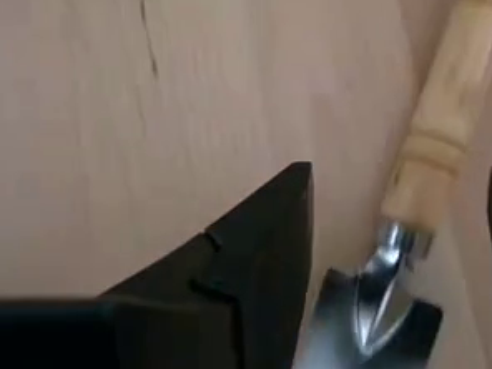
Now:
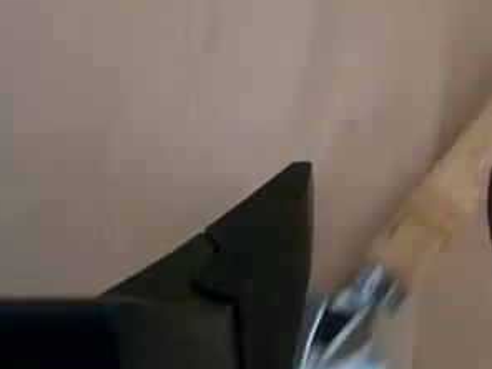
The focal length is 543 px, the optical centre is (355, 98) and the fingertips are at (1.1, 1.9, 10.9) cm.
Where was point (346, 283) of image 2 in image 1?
[370, 253]
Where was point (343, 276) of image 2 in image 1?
[365, 246]
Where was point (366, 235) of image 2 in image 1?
[376, 193]
